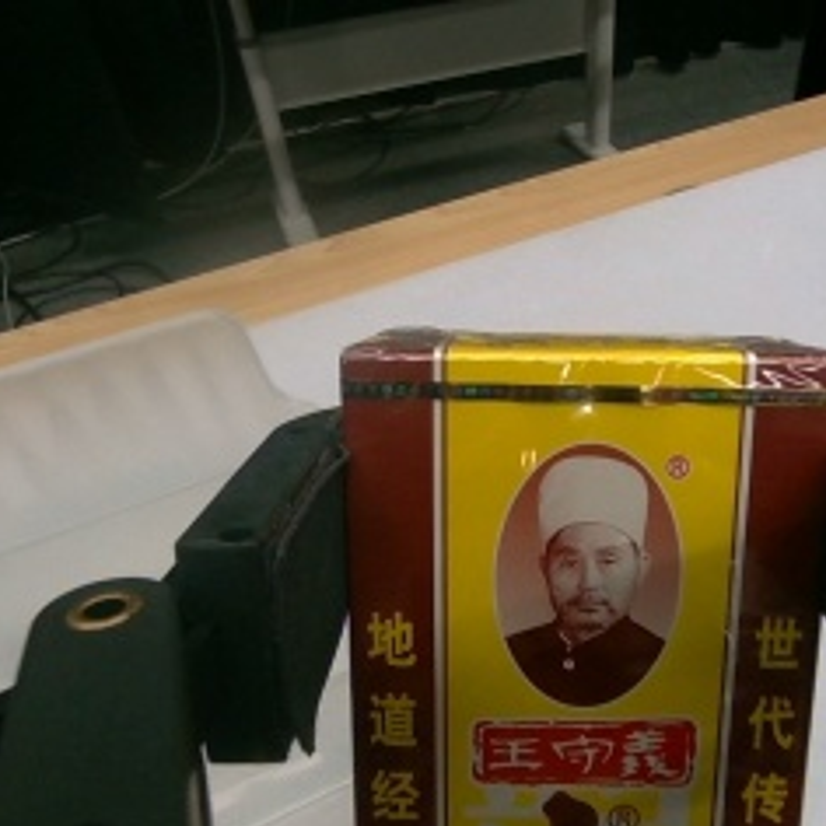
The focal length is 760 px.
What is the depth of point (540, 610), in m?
0.086
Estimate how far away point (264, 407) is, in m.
0.259
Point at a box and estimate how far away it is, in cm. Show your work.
Pixel: (593, 470)
Edge pixels: (351, 584), (817, 584)
Apparent size = 817 - 351 = 466 px
Real size ~ 5.3 cm
Distance = focal length * real size / apparent size = 760 * 5.3 / 466 = 8.6 cm
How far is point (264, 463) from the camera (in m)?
0.081
